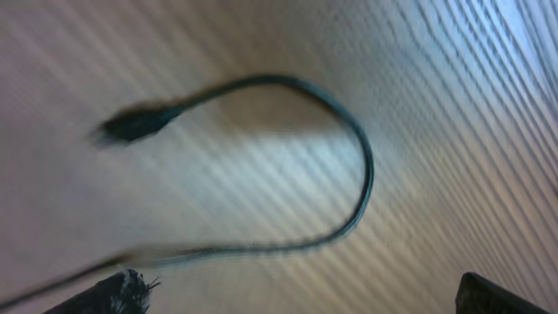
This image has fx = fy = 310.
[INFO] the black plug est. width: 1.5 centimetres
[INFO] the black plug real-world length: 4.7 centimetres
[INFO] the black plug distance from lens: 17.0 centimetres
